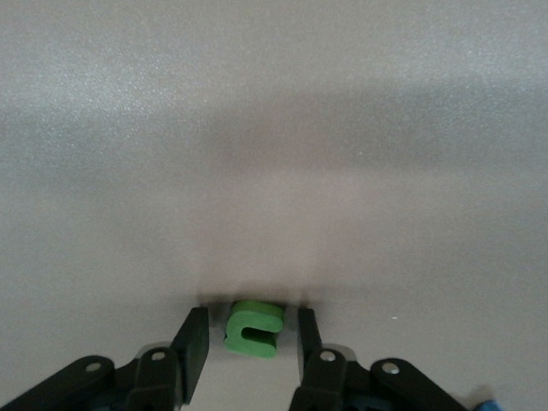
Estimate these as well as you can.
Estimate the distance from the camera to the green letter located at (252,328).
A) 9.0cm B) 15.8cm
B)

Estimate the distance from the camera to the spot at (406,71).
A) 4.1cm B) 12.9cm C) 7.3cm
B)

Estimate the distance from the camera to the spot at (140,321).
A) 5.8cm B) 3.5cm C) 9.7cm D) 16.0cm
D)

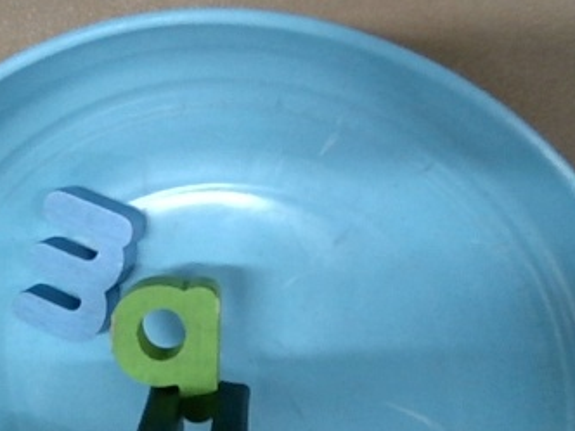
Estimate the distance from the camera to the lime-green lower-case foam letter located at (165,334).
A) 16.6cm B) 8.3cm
A)

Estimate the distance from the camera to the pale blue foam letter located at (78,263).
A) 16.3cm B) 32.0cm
A)

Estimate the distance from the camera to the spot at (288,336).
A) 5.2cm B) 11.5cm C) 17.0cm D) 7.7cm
C)

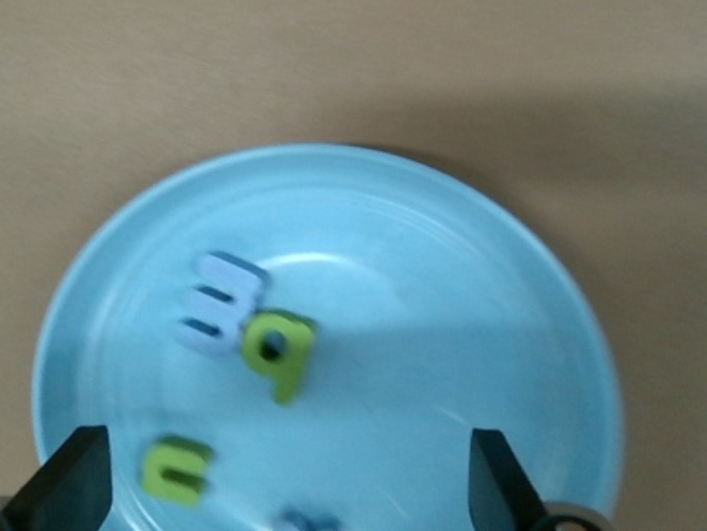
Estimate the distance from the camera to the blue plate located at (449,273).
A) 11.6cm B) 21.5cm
B)

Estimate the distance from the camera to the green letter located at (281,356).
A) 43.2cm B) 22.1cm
B)

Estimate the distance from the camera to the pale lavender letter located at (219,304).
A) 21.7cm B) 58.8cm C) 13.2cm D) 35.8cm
A)

